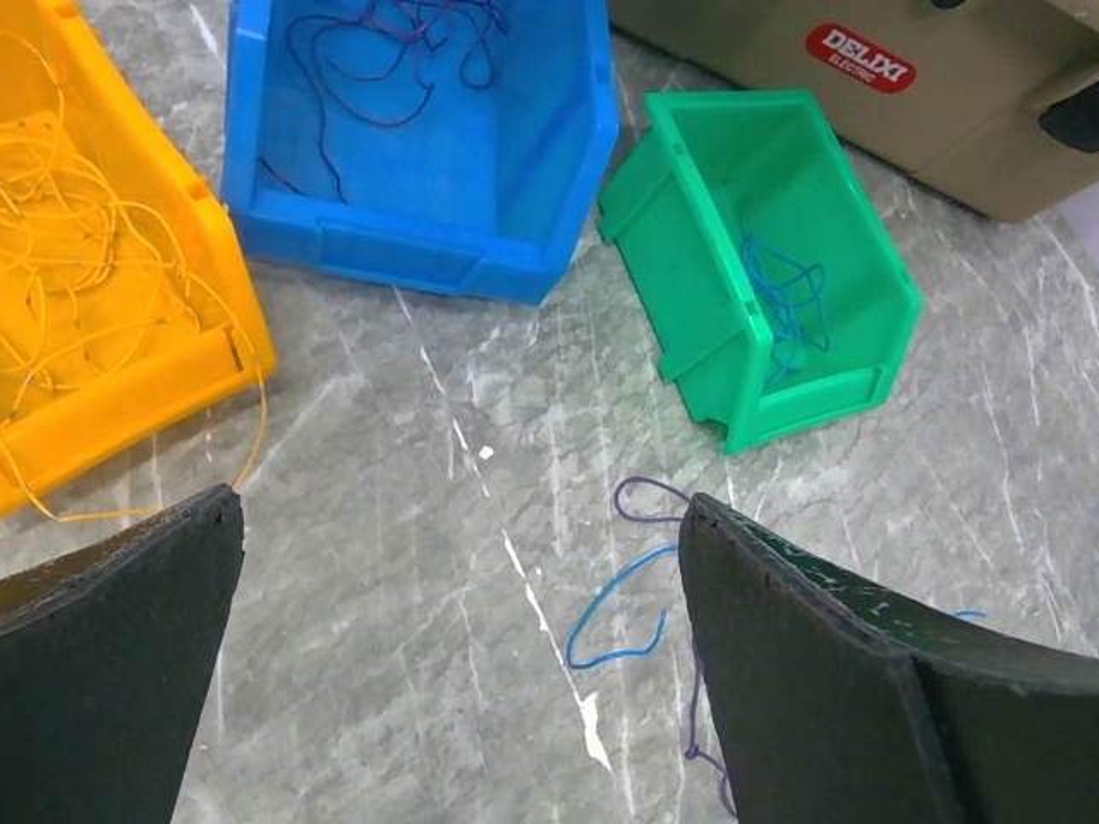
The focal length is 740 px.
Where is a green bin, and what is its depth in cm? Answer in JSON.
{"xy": [732, 175], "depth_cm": 46.9}
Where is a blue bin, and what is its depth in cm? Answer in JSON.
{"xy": [469, 181], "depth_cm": 40.9}
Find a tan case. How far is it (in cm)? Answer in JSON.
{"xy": [935, 81], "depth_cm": 47.7}
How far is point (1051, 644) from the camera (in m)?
0.44
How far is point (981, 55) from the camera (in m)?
0.45
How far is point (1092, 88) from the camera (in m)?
0.43
